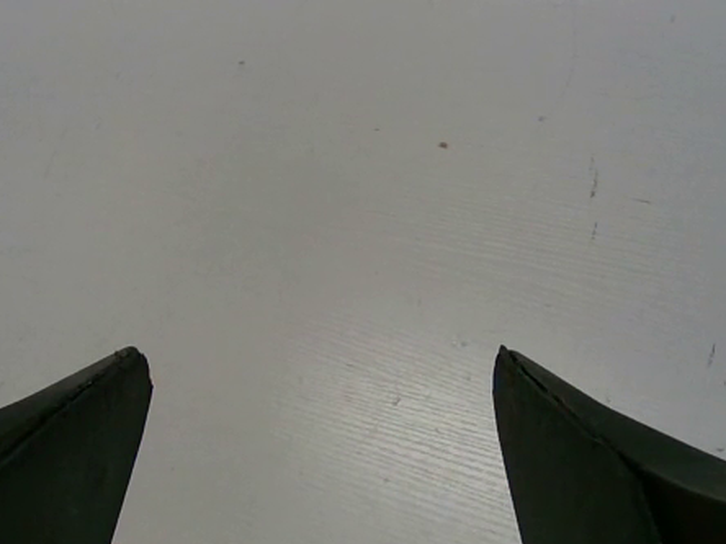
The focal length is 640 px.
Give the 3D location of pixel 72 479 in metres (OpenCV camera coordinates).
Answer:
(-0.049, 0.035, 0.105)

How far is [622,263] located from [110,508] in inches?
14.39

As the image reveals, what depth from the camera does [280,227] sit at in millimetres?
480

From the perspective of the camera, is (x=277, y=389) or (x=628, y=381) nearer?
(x=628, y=381)

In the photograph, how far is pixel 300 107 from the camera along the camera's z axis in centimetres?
53.1

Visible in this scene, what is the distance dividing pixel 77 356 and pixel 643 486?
0.461m

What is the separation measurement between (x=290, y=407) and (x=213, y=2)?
41.3 centimetres

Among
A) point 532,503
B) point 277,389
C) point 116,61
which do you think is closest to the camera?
point 532,503

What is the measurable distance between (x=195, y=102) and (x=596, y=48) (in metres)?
0.331

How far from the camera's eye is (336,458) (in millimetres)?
392

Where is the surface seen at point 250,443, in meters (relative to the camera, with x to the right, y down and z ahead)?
(-0.072, 0.111, 0.407)

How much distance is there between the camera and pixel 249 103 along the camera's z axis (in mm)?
545

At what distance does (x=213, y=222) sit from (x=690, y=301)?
0.337 m

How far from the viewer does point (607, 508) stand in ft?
0.279

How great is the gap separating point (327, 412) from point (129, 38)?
431mm

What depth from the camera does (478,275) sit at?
43.0 centimetres

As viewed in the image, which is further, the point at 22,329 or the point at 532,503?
the point at 22,329

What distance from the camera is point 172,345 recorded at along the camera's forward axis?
452 mm

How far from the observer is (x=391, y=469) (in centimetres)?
38.2

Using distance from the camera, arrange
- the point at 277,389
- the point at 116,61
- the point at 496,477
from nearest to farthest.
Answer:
the point at 496,477
the point at 277,389
the point at 116,61

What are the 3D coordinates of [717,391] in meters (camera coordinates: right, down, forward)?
(0.203, 0.068, 0.367)

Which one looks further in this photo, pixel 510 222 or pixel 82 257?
pixel 82 257

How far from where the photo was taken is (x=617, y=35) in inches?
19.65
